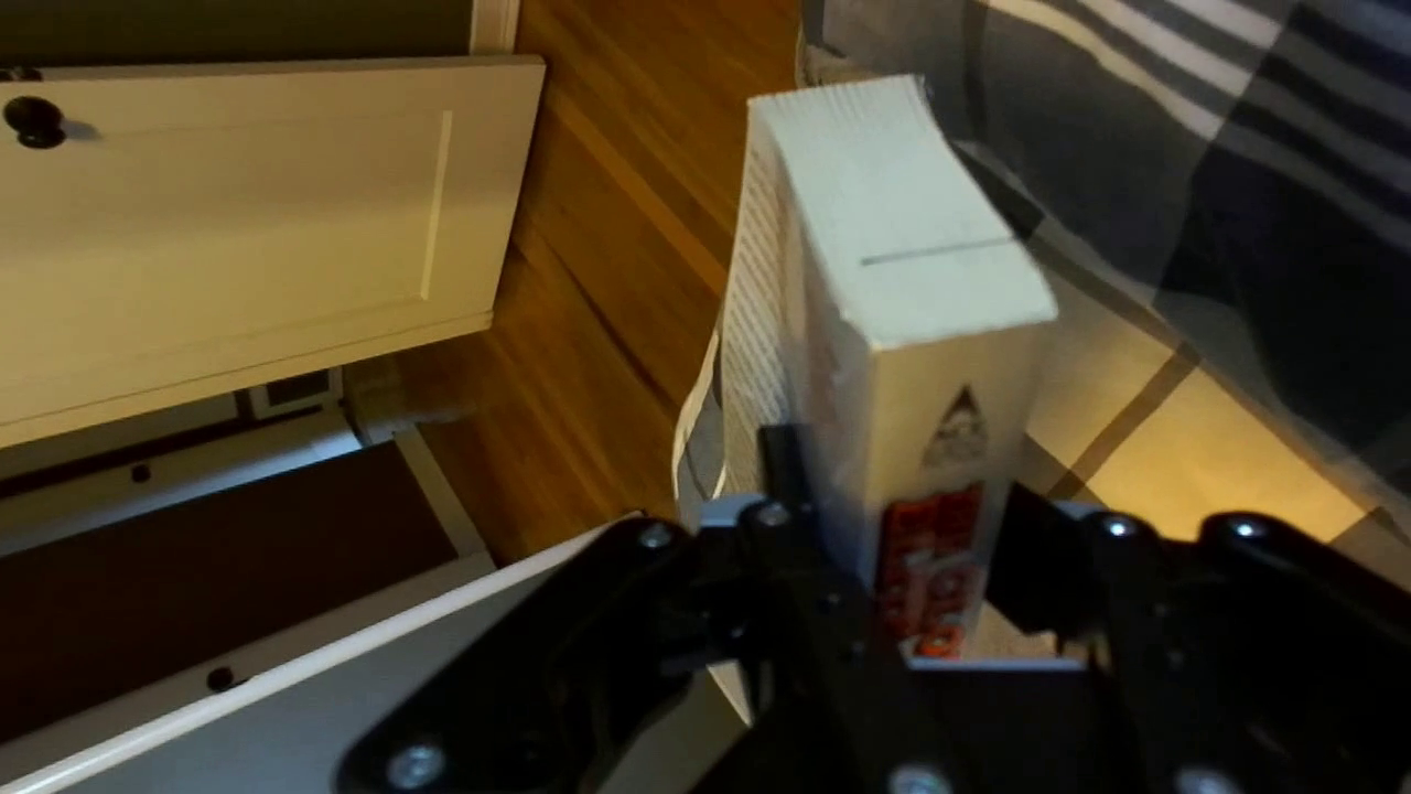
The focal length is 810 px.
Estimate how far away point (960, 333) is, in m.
0.10
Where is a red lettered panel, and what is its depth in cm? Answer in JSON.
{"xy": [930, 564], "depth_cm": 13.1}
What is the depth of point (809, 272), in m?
0.12
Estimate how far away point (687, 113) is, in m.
1.50
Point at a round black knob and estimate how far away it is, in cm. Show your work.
Position in the image: (36, 120)
Endpoints: (30, 96), (39, 149)
Size in the image = √((39 - 30)² + (149 - 96)²) = 54 px
Real size ≈ 8.1 cm
Depth = focal length · real size / size in the image = 810 · 8.1 / 54 = 121.5 cm
